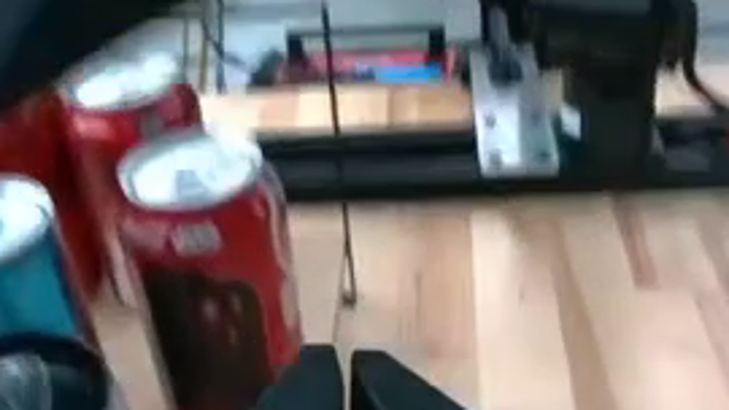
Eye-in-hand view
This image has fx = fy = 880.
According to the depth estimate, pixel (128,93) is 0.38 m from the camera.
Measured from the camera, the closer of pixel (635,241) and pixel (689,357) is pixel (689,357).
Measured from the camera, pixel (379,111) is 0.70 m away.
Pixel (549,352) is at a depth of 0.47 m.
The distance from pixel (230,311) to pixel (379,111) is 0.40 m.
